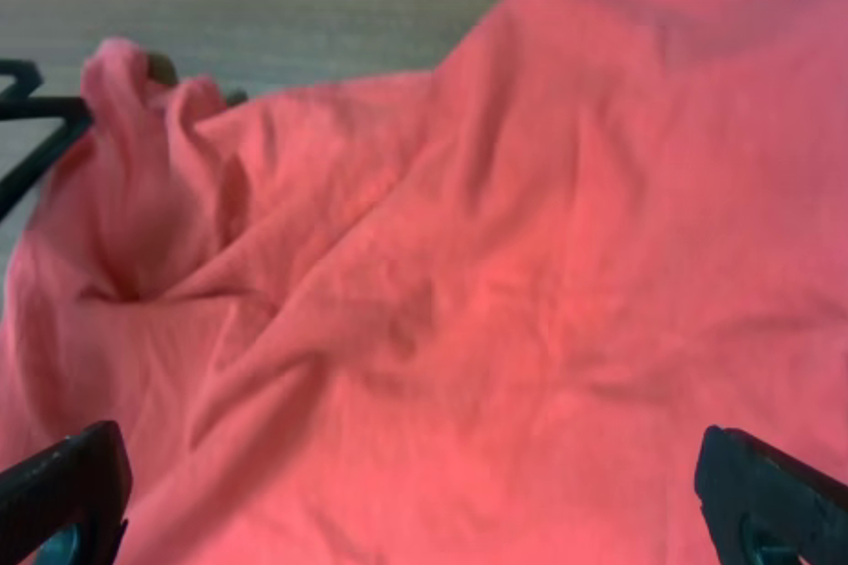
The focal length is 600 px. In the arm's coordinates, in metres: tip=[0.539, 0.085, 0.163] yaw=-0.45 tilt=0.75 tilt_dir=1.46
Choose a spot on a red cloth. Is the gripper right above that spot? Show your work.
Red cloth: at (413, 293)
Going straight down, the gripper lands at: (546, 422)
Gap right in the picture ~ -0.059 m
Gap up in the picture ~ 0.058 m
Picture right, in the arm's axes = (cos(yaw), sin(yaw)) = (cos(-0.45), sin(-0.45)) = (0.900, -0.435)
Picture up, in the arm's axes = (-sin(yaw), cos(yaw)) = (0.435, 0.900)
Move = gap right * picture right + gap up * picture up = -0.059 * (0.900, -0.435) + 0.058 * (0.435, 0.900) = (-0.028, 0.078) m
Target = tip + move = (0.539, 0.085) + (-0.028, 0.078) = (0.511, 0.163) m
Distance to move = sqrt((-0.028)**2 + 0.078**2) = 0.083 m
Lined up (within 0.02 m)? 0.083 >= 0.02, so no
